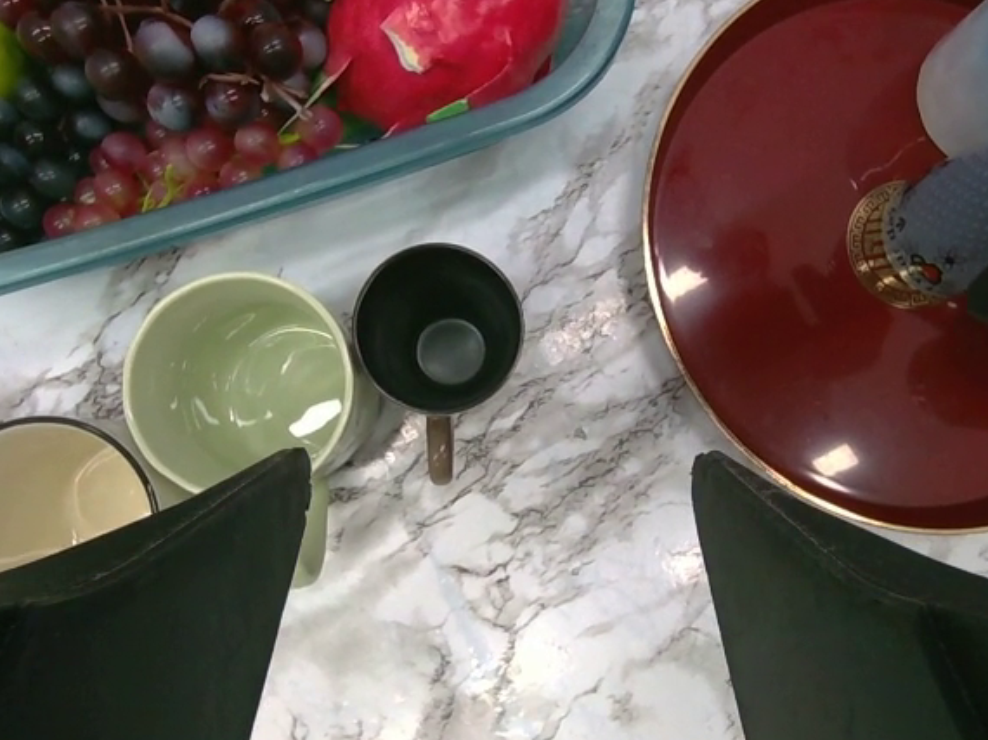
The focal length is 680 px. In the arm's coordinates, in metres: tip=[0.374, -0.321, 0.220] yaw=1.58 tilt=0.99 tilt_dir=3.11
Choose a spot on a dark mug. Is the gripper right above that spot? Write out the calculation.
Dark mug: at (437, 312)
Where the gripper would land: (491, 462)
Gap right in the picture ≈ -0.027 m
Gap up in the picture ≈ 0.073 m
Picture right, in the arm's axes = (cos(yaw), sin(yaw)) = (cos(1.58), sin(1.58)) = (-0.009, 1.000)
Picture up, in the arm's axes = (-sin(yaw), cos(yaw)) = (-1.000, -0.009)
Move = gap right × picture right + gap up × picture up = -0.027 × (-0.009, 1.000) + 0.073 × (-1.000, -0.009) = (-0.073, -0.028) m
Target = tip + move = (0.374, -0.321) + (-0.073, -0.028) = (0.301, -0.349) m
Distance to move = √((-0.073)² + (-0.028)²) = 0.078 m
Lined up (within 0.02 m)? 0.078 ≥ 0.02, so no
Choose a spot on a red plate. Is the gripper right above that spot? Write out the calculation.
Red plate: at (883, 409)
Where the gripper would land: (491, 462)
Gap right in the picture ≈ 0.206 m
Gap up in the picture ≈ 0.027 m
Picture right, in the arm's axes = (cos(yaw), sin(yaw)) = (cos(1.58), sin(1.58)) = (-0.009, 1.000)
Picture up, in the arm's axes = (-sin(yaw), cos(yaw)) = (-1.000, -0.009)
Move = gap right × picture right + gap up × picture up = 0.206 × (-0.009, 1.000) + 0.027 × (-1.000, -0.009) = (-0.029, 0.206) m
Target = tip + move = (0.374, -0.321) + (-0.029, 0.206) = (0.345, -0.115) m
Distance to move = √((-0.029)² + 0.206²) = 0.208 m
Lined up (within 0.02 m)? 0.208 ≥ 0.02, so no
